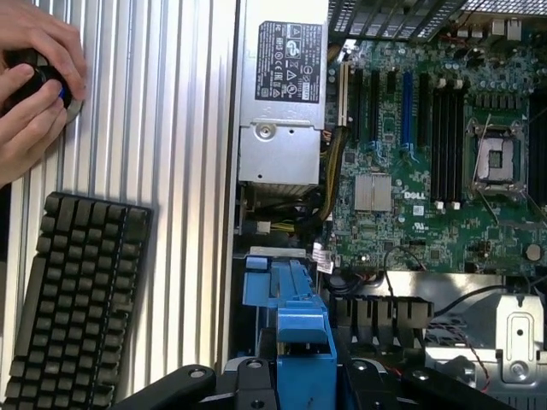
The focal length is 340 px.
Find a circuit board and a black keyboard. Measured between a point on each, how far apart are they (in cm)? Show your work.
Circuit board: pixel (485, 231), depth ~ 40.8 cm
Black keyboard: pixel (91, 241), depth ~ 38.5 cm
Gap in the image plane ~ 46.8 cm
Depth gap = 40.8 - 38.5 = 2.3 cm
Straight-line distance = sqrt(gap in the image plane**2 + depth gap**2) = sqrt(46.8**2 + 2.3**2) = 46.9 cm
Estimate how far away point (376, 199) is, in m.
0.397
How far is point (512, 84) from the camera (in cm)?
41.2
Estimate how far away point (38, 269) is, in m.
0.379
